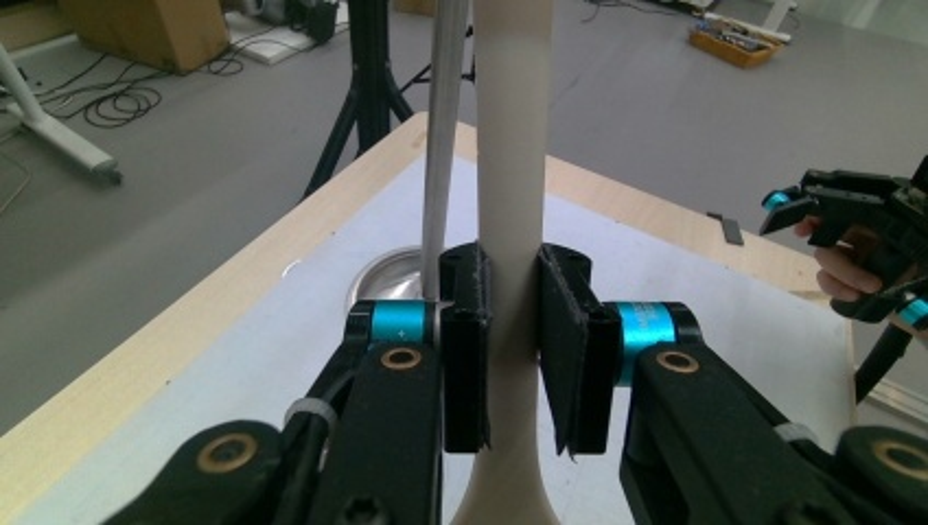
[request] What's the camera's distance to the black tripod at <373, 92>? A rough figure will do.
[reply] 133 centimeters
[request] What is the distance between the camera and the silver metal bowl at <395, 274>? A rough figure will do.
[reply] 46 centimeters
